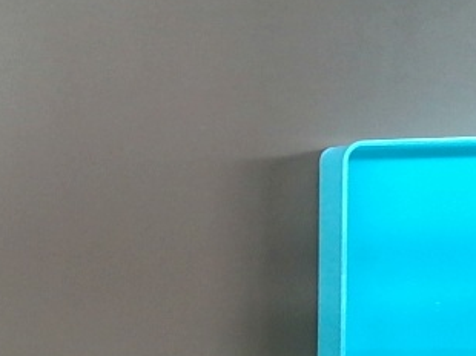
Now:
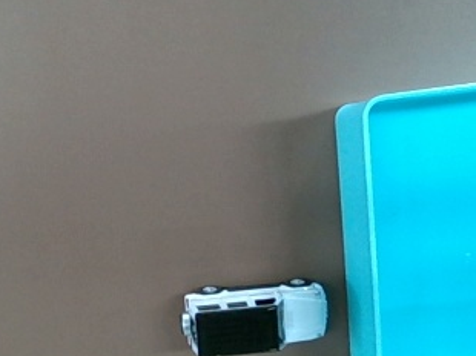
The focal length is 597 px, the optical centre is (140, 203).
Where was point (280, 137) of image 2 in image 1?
[269, 174]
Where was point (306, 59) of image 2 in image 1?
[301, 100]
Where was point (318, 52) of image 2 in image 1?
[314, 95]
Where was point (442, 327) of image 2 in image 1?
out of view
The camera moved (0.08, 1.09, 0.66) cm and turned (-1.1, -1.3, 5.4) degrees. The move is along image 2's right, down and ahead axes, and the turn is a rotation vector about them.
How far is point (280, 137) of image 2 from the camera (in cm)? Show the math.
Same point in image 1: (269, 174)
Lens distortion: small
Corrected for the turn = (269, 174) rotated by (1.1, 1.3, -5.4) degrees = (280, 150)
Parallax in y = 150 − 137 = 13 px
Pixels from centre = 150 − 203 = -53 px
Depth = (focal length × move down − pixels from centre × move ahead) ÷ parallax = (597 × 1.09 − (-53) × 0.66) ÷ 13 = (650.73 − (-34.98)) ÷ 13 = 685.71 ÷ 13 = 52.7 cm
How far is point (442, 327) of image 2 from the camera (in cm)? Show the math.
Same point in image 1: out of view, so can't triangulate
Estimated depth ≈ 55.5 cm
